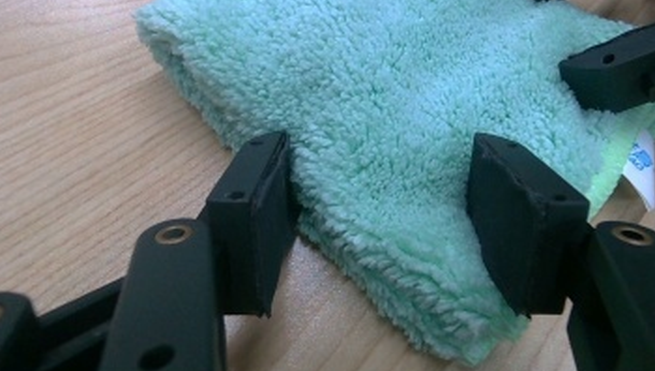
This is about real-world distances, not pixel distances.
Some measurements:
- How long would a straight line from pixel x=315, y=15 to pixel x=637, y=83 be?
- 3.5 in
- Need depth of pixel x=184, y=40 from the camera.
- 3.7 in
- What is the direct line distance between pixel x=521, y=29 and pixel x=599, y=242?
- 3.4 in
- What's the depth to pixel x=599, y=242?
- 2.4 in
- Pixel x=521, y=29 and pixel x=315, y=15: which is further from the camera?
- Pixel x=521, y=29
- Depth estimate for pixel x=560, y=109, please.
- 4.2 in
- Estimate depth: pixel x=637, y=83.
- 4.1 in
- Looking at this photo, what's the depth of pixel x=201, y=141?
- 4.6 in
